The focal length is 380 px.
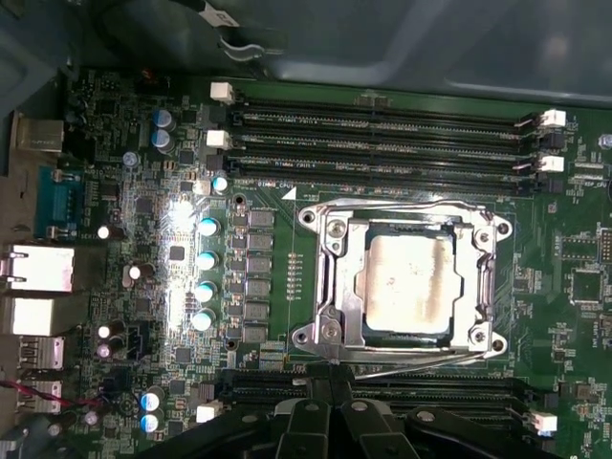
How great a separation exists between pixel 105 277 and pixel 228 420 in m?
0.10

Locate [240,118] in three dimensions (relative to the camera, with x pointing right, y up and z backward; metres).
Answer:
(-0.029, 0.051, -0.165)

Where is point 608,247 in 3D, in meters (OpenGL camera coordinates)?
(0.152, -0.007, -0.188)

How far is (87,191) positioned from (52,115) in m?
0.04

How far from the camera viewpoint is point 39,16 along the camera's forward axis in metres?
0.11

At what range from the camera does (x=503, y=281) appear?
0.18 metres

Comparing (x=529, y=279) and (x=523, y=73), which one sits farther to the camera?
(x=529, y=279)

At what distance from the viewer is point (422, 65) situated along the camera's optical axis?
0.16 meters

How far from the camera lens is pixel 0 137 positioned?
0.14 metres

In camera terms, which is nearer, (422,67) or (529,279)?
(422,67)

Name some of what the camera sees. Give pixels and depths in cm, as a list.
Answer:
- motherboard [125,163]: 17.1 cm

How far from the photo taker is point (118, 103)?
0.17 meters

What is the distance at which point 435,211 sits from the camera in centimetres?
18.0

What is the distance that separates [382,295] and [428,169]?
6.4cm

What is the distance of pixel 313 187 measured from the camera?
0.18 m

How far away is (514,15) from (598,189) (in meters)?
0.11

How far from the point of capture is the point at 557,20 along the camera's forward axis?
0.410ft
